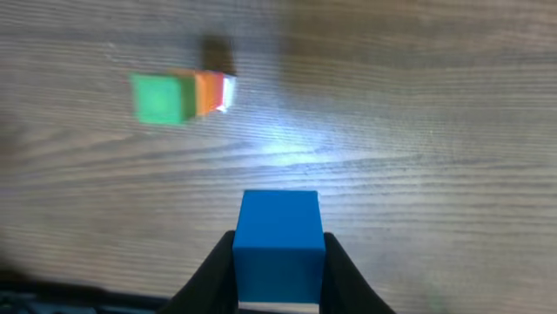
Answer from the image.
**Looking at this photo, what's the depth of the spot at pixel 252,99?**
0.255 metres

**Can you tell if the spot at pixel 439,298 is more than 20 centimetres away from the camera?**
yep

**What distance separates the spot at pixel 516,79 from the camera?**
0.229 metres

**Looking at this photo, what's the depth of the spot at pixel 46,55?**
0.260 metres

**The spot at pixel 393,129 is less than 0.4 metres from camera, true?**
yep

